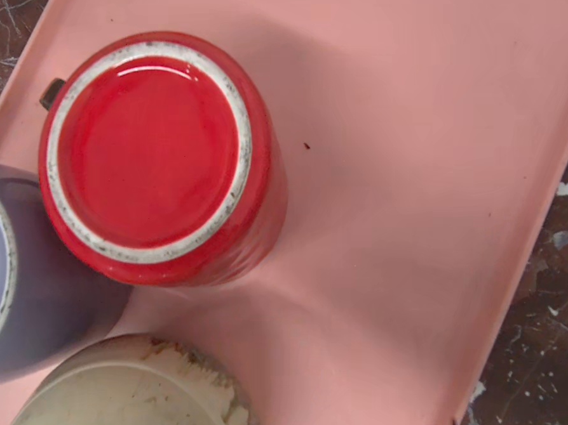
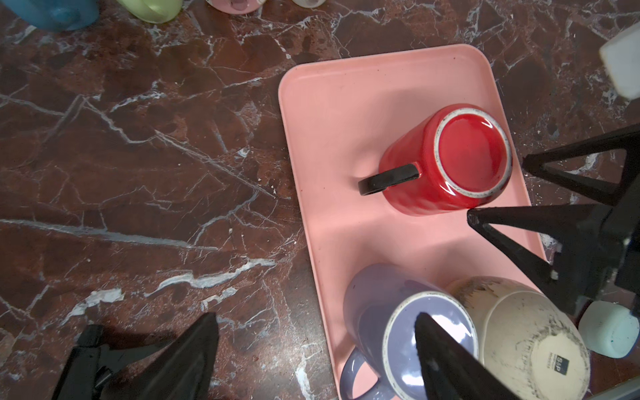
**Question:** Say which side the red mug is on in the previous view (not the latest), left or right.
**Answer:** left

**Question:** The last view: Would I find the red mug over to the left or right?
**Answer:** right

